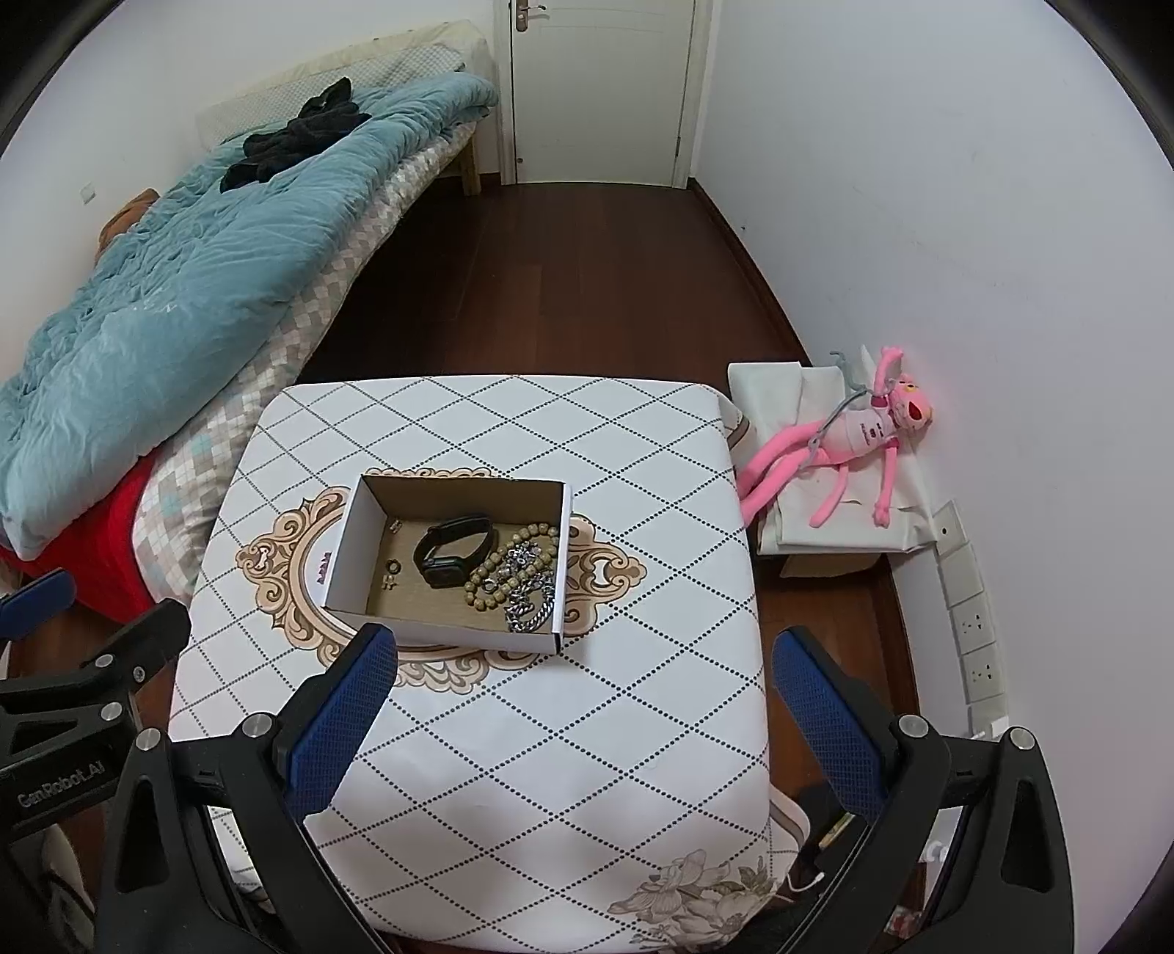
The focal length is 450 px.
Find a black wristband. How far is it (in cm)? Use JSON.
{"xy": [442, 571], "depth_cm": 35.3}
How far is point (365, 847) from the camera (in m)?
0.251
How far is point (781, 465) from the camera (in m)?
0.733
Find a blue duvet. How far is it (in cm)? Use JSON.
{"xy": [226, 296], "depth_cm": 42.4}
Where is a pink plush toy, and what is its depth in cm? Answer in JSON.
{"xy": [850, 435], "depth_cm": 72.2}
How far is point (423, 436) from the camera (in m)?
0.457
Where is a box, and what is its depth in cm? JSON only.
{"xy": [360, 601], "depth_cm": 34.6}
